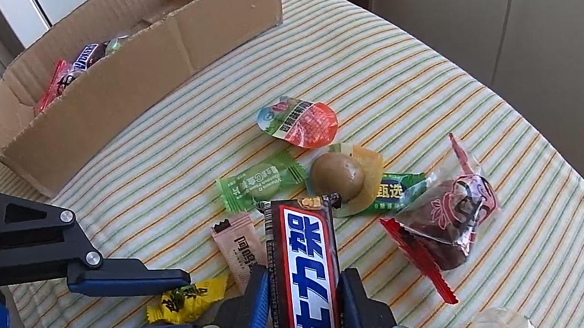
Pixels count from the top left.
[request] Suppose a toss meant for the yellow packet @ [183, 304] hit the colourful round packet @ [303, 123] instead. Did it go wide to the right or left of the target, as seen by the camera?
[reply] right
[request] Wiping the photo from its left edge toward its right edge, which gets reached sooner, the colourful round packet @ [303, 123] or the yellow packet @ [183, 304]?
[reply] the yellow packet
